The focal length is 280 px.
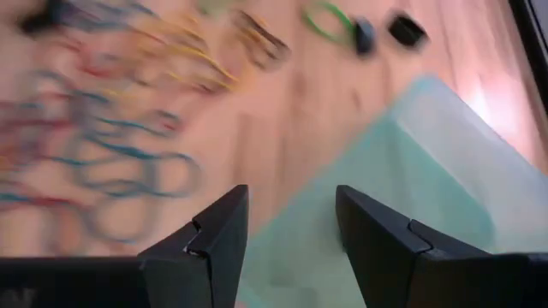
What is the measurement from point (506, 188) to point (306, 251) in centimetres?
24.8

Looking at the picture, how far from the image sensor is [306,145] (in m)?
0.280

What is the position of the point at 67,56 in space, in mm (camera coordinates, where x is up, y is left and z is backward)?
(90, 193, -260)

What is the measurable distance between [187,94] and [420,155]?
254 mm

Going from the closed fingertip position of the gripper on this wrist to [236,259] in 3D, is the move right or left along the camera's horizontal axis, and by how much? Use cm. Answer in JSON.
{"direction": "left", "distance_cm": 2.1}

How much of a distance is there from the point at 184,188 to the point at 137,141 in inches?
2.36

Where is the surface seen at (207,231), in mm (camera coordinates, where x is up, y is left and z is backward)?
(-19, 16, -68)

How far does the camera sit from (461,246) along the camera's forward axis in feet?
0.206

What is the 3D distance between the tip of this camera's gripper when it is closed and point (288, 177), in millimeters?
155

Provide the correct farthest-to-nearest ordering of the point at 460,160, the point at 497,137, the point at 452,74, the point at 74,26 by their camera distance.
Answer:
the point at 452,74 → the point at 497,137 → the point at 460,160 → the point at 74,26

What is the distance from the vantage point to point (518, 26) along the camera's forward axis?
425mm

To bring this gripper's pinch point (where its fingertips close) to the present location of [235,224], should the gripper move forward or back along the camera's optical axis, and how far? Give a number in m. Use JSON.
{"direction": "back", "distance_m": 0.029}

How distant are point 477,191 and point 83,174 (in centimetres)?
38.7

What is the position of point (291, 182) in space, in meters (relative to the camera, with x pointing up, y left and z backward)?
(-0.028, -0.018, -0.263)

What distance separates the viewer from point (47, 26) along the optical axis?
26.5 cm

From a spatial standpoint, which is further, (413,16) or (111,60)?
(413,16)

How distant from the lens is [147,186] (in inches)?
9.23

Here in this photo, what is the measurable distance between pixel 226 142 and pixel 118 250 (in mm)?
124

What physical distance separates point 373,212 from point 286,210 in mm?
175

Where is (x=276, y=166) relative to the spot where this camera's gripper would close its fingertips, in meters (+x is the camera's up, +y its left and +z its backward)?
(0.005, 0.007, -0.156)

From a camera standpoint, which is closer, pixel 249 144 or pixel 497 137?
pixel 249 144

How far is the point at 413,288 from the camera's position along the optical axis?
0.204ft

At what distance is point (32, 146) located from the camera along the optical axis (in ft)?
0.742

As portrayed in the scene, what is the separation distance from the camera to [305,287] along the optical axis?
23.2cm

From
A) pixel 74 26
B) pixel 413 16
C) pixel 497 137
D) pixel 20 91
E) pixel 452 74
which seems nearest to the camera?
pixel 20 91

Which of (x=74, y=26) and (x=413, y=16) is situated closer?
(x=74, y=26)

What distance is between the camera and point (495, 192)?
1.006 ft
